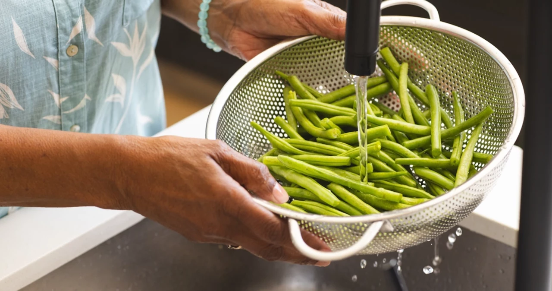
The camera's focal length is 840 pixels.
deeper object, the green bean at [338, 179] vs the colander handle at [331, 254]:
The green bean.
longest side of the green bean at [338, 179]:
0.111 m.
